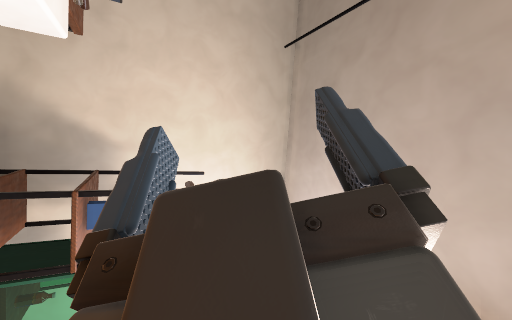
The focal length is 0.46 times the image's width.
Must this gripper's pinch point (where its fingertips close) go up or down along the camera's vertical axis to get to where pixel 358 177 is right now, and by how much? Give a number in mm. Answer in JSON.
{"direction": "down", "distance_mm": 28}

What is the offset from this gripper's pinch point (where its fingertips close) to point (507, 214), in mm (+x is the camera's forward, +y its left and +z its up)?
(1331, -1542, -354)

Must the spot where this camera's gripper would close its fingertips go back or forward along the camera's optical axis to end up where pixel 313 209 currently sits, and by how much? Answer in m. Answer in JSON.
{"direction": "back", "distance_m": 0.085}

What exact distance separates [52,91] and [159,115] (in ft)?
3.22

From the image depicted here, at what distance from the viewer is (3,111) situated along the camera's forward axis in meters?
2.22

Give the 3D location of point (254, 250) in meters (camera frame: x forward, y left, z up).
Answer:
(0.043, 0.000, -0.016)

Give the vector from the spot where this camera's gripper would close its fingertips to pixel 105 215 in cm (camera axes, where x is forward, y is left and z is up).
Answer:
(-5.5, 5.4, -4.5)

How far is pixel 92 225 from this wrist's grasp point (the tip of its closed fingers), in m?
1.83

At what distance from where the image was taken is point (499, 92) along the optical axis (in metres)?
1.54

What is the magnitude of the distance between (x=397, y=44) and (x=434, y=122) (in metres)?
0.79

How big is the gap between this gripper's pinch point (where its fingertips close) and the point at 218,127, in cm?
304.5

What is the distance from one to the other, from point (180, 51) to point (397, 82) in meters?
2.31

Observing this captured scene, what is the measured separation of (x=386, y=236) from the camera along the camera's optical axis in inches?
2.42

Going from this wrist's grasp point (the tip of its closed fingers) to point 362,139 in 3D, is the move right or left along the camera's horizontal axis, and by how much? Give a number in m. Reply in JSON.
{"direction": "right", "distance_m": 0.054}

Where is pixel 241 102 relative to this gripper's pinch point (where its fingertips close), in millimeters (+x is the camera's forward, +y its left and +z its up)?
(3091, 184, 744)

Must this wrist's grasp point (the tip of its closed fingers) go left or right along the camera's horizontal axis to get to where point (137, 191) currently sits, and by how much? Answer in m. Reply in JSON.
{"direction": "left", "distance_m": 0.044}

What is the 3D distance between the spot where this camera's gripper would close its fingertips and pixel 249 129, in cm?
320.5

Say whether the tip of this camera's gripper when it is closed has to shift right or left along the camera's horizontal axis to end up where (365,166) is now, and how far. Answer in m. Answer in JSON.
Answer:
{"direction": "right", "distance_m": 0.051}

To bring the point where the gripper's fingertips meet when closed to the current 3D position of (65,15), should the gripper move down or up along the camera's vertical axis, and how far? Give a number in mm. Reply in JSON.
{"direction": "up", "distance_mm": 653}

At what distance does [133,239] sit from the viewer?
77 mm
